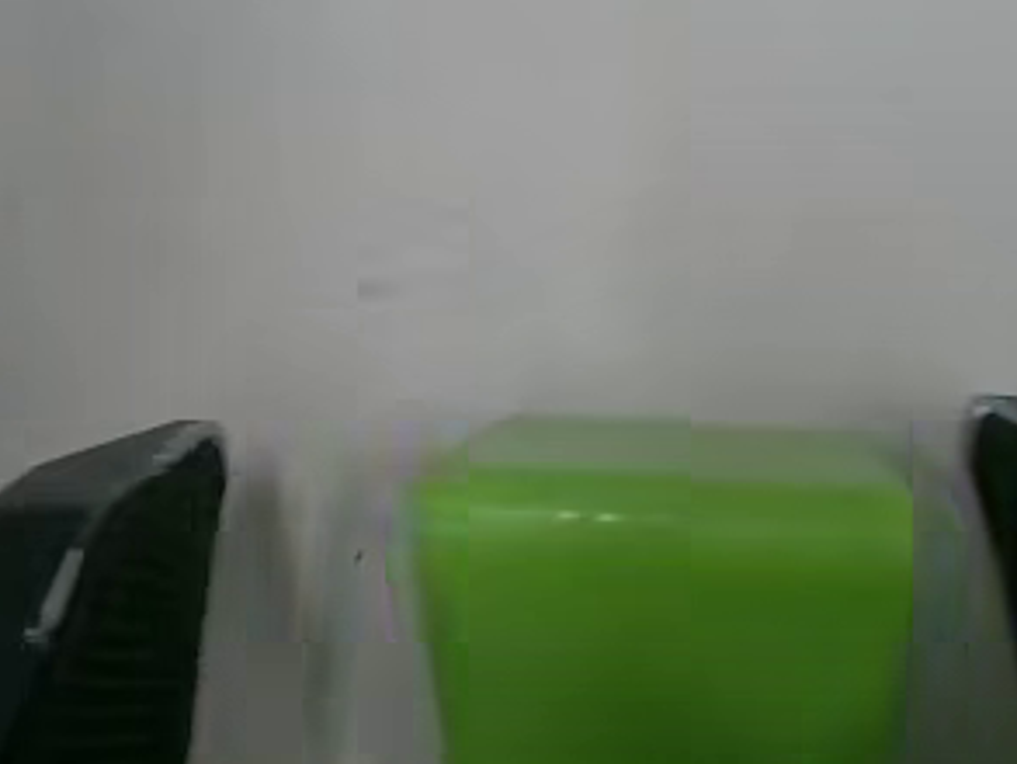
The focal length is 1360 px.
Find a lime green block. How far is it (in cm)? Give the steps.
Pixel: (664, 605)
Edge pixels: (424, 638), (906, 652)
Size in the image = sqrt((906 - 424)**2 + (652 - 638)**2) = 482 px
Actual size ~ 3.0 cm
Distance = focal length * actual size / size in the image = 1360 * 3.0 / 482 = 8.5 cm
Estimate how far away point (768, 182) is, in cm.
11.7
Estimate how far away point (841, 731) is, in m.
0.084
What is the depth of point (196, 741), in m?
0.102
